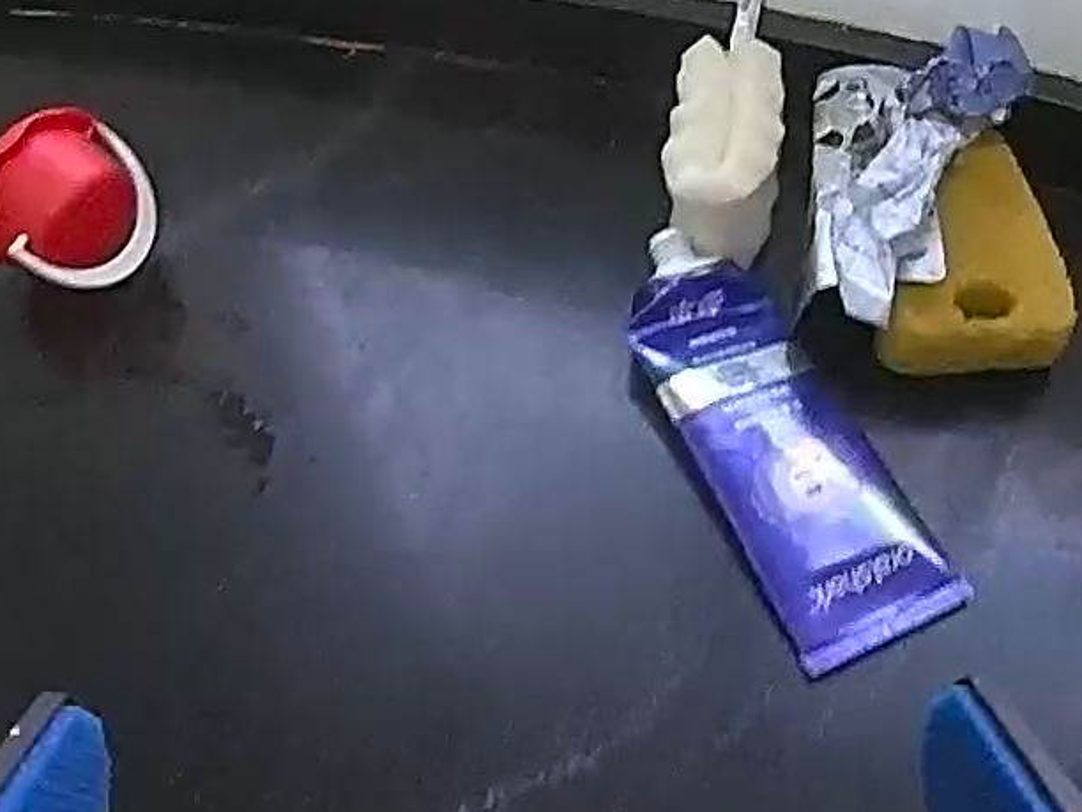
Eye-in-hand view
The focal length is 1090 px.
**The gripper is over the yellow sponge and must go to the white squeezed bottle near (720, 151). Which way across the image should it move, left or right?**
left

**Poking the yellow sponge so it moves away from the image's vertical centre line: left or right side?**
left

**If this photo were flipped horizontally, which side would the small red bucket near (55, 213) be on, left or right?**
right

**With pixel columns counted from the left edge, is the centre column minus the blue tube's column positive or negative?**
negative

